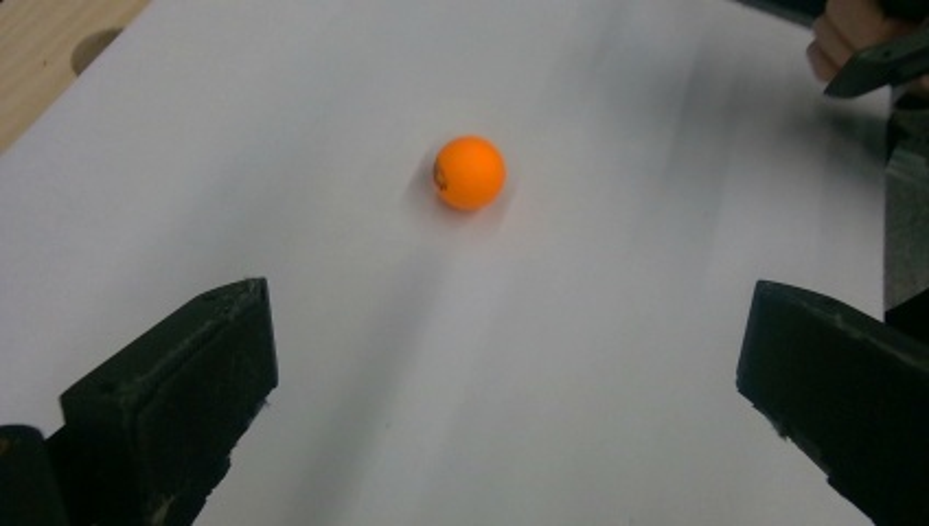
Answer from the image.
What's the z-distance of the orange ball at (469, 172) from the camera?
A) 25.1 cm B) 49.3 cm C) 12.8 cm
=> A)
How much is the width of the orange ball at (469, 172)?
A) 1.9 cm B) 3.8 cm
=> B)
